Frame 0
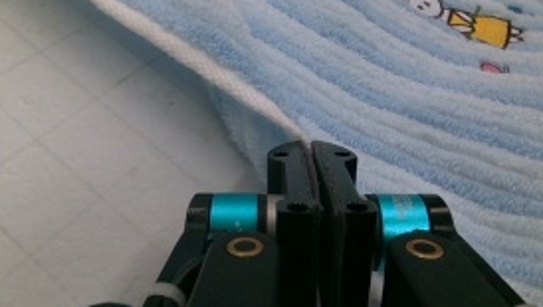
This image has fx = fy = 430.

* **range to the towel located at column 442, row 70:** 16.1 centimeters
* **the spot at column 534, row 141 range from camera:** 14.6 centimeters
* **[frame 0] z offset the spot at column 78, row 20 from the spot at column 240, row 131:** 2.3 centimeters
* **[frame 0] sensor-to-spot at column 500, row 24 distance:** 18.6 centimeters
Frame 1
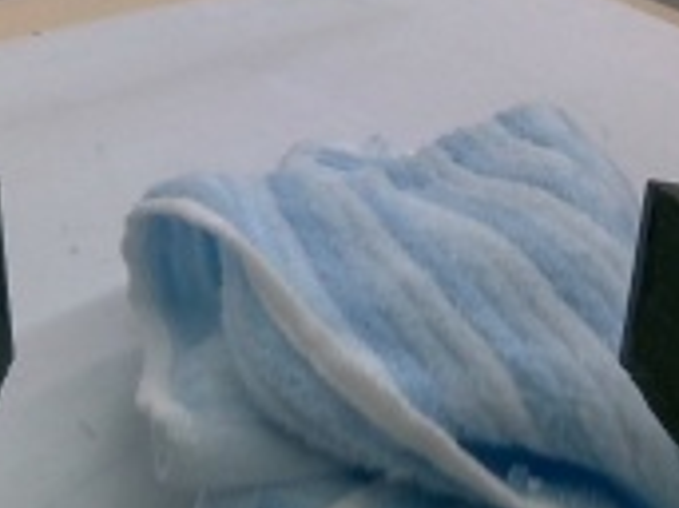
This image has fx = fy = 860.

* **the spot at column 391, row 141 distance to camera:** 37.3 centimeters
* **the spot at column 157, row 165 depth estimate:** 31.6 centimeters
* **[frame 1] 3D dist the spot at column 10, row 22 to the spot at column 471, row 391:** 31.5 centimeters
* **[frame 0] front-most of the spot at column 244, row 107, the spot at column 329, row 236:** the spot at column 329, row 236
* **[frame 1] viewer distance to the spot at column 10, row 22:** 39.1 centimeters
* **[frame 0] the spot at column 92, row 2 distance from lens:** 12.4 centimeters
